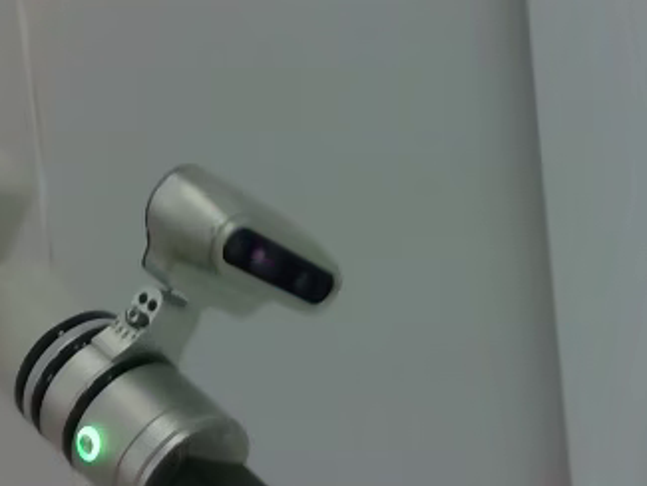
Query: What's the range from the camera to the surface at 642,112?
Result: 0.824 metres.
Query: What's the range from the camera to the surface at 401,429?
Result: 0.931 metres.
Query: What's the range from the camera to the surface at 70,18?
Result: 0.814 metres.
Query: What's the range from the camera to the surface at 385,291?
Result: 0.920 metres.
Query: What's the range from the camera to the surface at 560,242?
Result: 0.943 metres.
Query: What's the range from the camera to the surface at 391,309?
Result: 0.923 metres.
